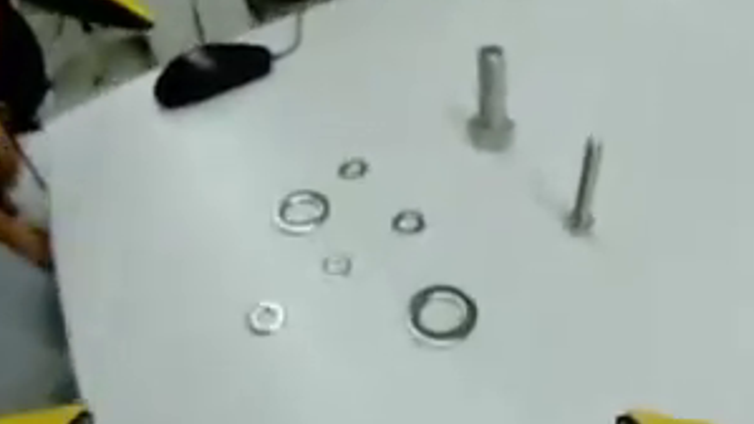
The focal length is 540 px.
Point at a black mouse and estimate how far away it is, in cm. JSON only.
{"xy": [213, 74], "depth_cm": 45.0}
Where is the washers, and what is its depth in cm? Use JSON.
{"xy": [442, 311], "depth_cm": 25.8}
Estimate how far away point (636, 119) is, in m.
0.343
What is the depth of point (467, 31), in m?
0.480
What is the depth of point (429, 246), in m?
0.293
